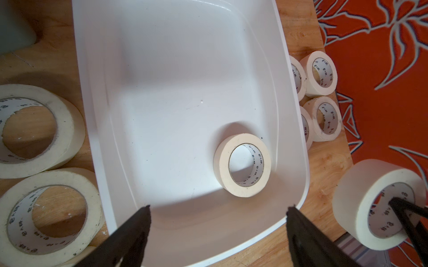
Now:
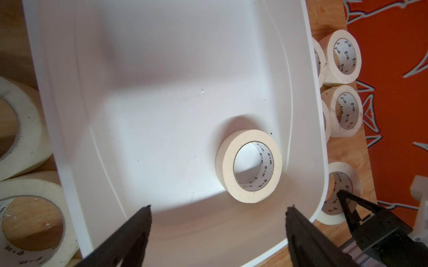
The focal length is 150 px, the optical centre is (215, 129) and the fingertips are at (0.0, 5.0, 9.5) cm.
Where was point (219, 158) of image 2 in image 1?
[216, 158]
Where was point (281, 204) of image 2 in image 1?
[271, 197]
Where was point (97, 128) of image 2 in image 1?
[117, 131]
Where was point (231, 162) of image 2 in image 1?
[227, 161]
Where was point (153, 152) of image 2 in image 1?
[159, 153]
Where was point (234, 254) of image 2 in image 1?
[229, 238]
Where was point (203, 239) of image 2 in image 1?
[203, 228]
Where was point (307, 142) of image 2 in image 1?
[291, 144]
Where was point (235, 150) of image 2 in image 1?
[229, 150]
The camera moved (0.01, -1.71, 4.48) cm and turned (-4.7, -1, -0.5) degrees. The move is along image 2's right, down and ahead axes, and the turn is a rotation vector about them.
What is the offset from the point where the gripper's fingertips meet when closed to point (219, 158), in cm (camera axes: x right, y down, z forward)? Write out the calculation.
Match in image 1: (216, 158)
Lens distortion: small
Without the rotation = (216, 158) rotated by (4.7, 1, 0.5) degrees = (218, 145)
Shift in y = 145 - 158 = -13 px
Pixels from centre = 145 - 129 = 16 px
Depth = (focal length × move down - pixels from centre × move ahead) / shift = (150 × (-1.71) - 16 × 4.48) / (-13) = (-256.5 - 71.68) / (-13) = -328.18 / (-13) = 25.2 cm
Right of the camera ≈ 0.7 cm
Down from the camera ≈ 4.5 cm
From the fingertips = (right, down, depth) - fingertips = (0.7, 4.5, 25.2) - (0.0, 5.0, 9.5) = (0.7, -0.5, 15.7) cm
Between the fingers? no
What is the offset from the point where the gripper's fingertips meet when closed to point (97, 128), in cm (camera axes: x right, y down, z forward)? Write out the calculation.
Match in image 1: (117, 131)
Lens distortion: small
Without the rotation = (117, 131) rotated by (4.7, 1, 0.5) degrees = (120, 118)
Shift in x = 120 - 97 = 23 px
Pixels from centre = 120 - 215 = -95 px
Depth = (focal length × move right - pixels from centre × move ahead) / shift = (150 × 0.01 - (-95) × 4.48) / 23 = (1.5 - (-425.6)) / 23 = 427.1 / 23 = 18.6 cm
Right of the camera = (x - centre x) × depth / focal length = (97 - 215) × 18.6 / 150 = -14.6 cm
Down from the camera = (y - centre y) × depth / focal length = (128 - 129) × 18.6 / 150 = -0.1 cm
From the fingertips = (right, down, depth) - fingertips = (-14.6, -0.1, 18.6) - (0.0, 5.0, 9.5) = (-14.6, -5.1, 9.1) cm
Between the fingers? no
